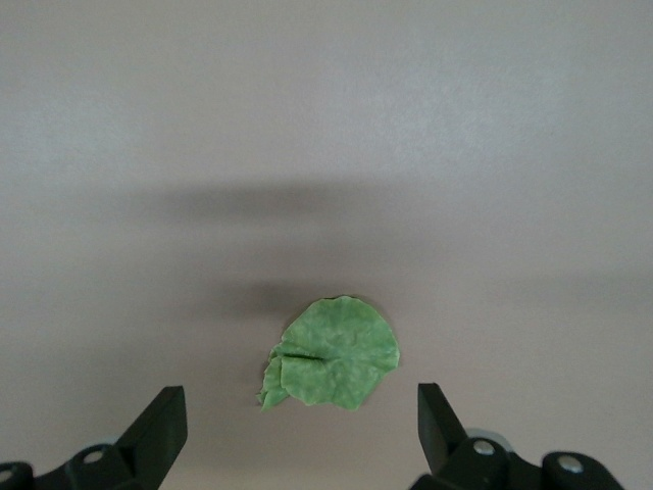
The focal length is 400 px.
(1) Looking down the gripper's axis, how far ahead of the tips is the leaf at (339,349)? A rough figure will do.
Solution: I'd say 20 centimetres.
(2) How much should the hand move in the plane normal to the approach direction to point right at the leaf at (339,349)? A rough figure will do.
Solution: Move the gripper 2 centimetres right and 6 centimetres down.
